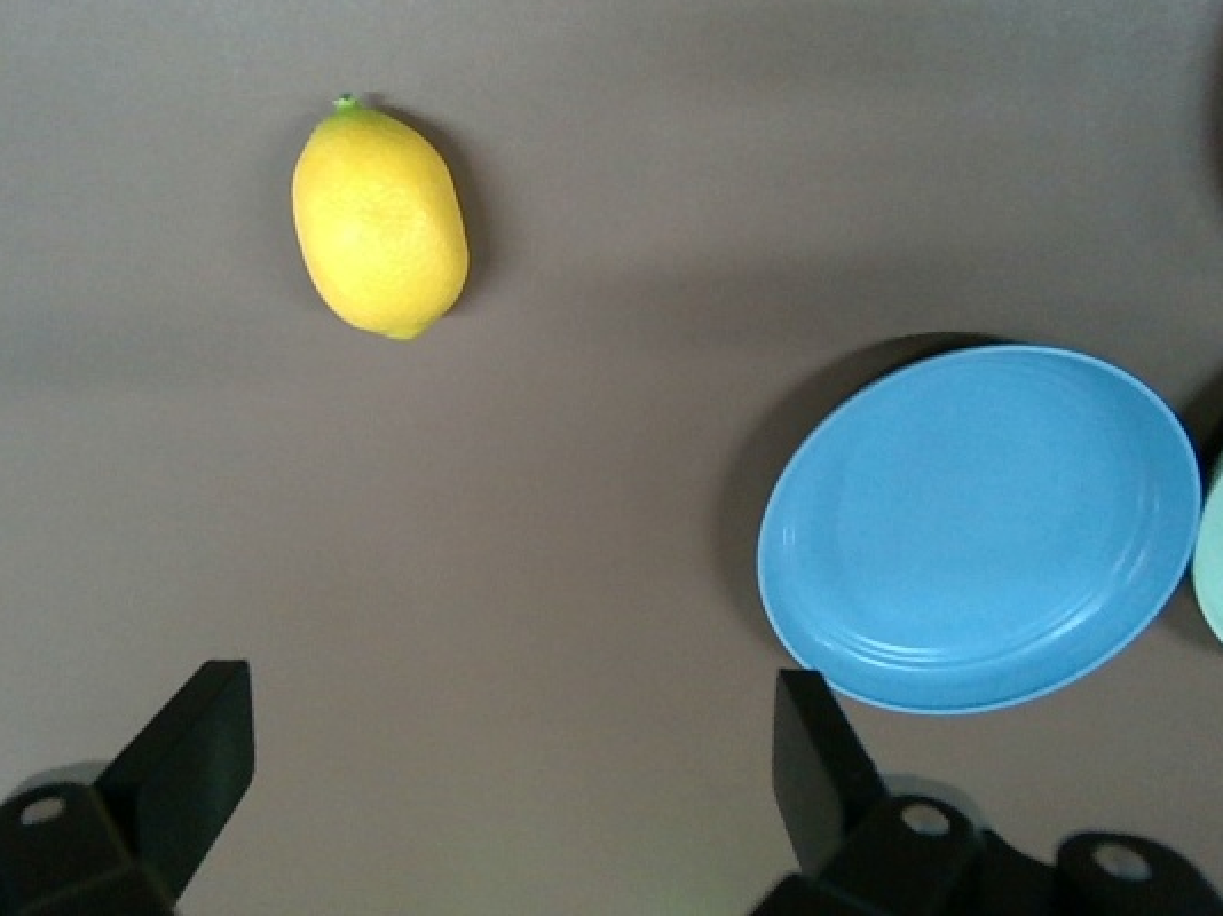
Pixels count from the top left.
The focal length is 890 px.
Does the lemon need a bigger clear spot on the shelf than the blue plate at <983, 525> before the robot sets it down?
No.
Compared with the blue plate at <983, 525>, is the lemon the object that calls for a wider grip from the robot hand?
No.
